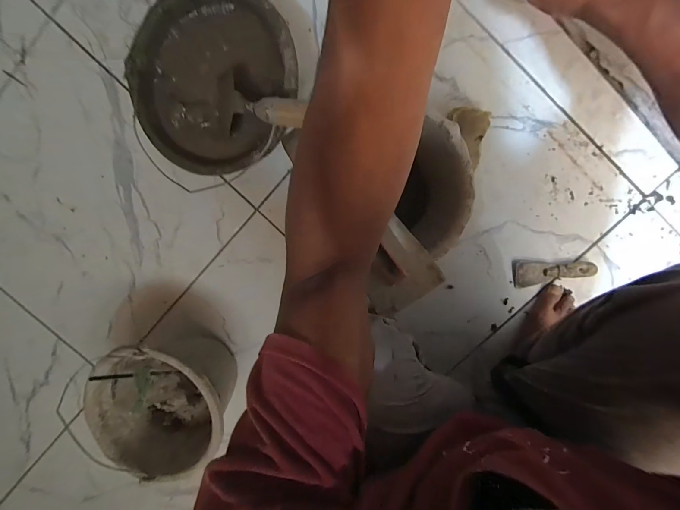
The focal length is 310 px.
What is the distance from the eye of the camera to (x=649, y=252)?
1.886 feet

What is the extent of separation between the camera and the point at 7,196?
0.634 metres

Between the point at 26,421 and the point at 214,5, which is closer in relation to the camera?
the point at 214,5

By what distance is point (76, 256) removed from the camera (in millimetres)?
640

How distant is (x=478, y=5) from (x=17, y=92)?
2.807 feet

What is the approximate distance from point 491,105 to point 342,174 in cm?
50.8

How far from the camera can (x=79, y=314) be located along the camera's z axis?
69.4 centimetres

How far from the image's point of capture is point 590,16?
0.272 m

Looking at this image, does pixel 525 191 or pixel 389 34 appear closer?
pixel 389 34

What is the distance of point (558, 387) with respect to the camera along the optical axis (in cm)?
36.2

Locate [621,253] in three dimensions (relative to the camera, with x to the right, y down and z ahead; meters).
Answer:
(0.524, -0.002, 0.578)

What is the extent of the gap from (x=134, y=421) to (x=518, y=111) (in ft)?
2.918

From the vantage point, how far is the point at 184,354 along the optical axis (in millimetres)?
665

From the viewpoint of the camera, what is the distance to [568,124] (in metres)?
0.549

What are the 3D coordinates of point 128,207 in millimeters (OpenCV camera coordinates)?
(-419, -94, 616)

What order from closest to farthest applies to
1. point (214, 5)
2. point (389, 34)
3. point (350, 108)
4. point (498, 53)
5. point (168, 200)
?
point (389, 34), point (350, 108), point (214, 5), point (498, 53), point (168, 200)

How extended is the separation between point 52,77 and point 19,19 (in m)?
0.111

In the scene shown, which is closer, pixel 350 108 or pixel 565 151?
pixel 350 108

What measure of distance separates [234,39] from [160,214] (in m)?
0.352

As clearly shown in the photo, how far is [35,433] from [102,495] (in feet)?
0.704

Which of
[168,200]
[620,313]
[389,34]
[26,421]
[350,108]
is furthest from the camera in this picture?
[26,421]

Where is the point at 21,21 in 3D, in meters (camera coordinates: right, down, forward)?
(-0.584, -0.427, 0.569)

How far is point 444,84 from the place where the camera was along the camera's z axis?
1.794ft
